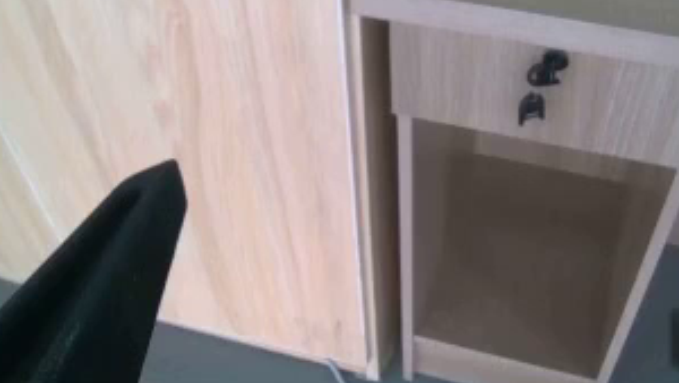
closer to camera: the spot at column 603, row 7 or the spot at column 80, row 28? -> The spot at column 603, row 7
In this picture, how far from the camera is the spot at column 544, row 112? -> 0.611 metres
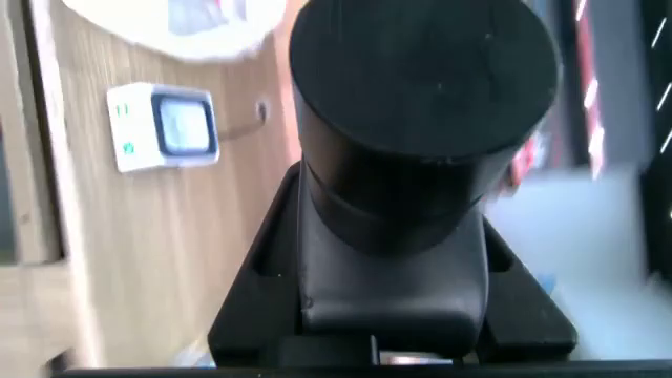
In this picture, how far from the camera is the spot at column 233, row 19? -> 0.539 metres
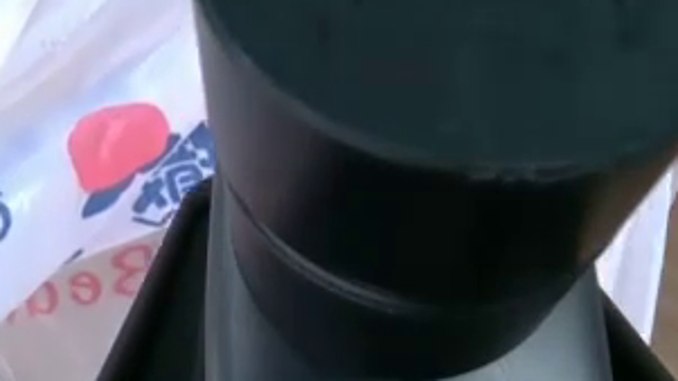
In this picture, how far from the camera is the spot at column 149, row 57? -> 0.172 metres
